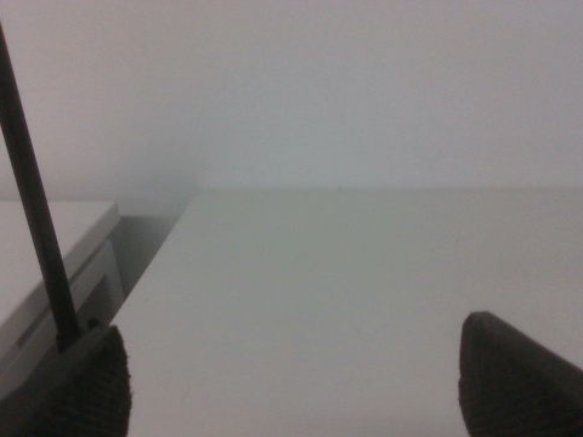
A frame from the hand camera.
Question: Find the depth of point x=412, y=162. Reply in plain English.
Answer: The range from the camera to point x=412, y=162 is 62.3cm.

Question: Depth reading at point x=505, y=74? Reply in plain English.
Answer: Point x=505, y=74 lies at roughly 57.0cm from the camera.

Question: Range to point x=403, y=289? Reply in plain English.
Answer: Seen from the camera, point x=403, y=289 lies at a depth of 45.2cm.

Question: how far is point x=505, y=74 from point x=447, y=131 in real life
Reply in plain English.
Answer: The real-world distance between point x=447, y=131 and point x=505, y=74 is approximately 8.0cm.

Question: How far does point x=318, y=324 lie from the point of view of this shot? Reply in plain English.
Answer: The camera sees point x=318, y=324 at a depth of 41.5cm.

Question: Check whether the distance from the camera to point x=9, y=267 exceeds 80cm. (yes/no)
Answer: No.

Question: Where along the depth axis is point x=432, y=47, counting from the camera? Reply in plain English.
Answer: The estimated depth of point x=432, y=47 from the camera is 56.8cm.

